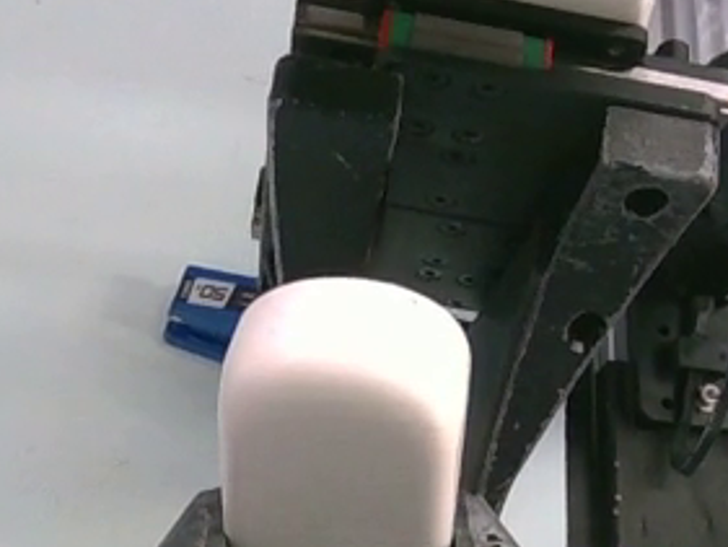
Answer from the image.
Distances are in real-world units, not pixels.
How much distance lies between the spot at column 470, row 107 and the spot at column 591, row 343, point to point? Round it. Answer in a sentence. Measured in 3D, the distance from the spot at column 470, row 107 to the spot at column 591, row 343 is 2 inches.
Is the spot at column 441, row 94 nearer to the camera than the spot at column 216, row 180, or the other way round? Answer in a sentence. Between the spot at column 216, row 180 and the spot at column 441, row 94, the one closer to the camera is the spot at column 441, row 94.
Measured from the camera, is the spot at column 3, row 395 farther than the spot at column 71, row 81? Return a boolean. false
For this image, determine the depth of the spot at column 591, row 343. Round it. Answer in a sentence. The z-distance from the camera to the spot at column 591, row 343 is 8 inches.
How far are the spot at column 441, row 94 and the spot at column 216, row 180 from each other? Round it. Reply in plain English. Straight-line distance, the spot at column 441, row 94 to the spot at column 216, row 180: 14 inches.
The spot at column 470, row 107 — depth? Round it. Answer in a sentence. The depth at the spot at column 470, row 107 is 7 inches.
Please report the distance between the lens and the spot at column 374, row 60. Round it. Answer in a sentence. From the viewpoint of this photo, the spot at column 374, row 60 is 7 inches away.
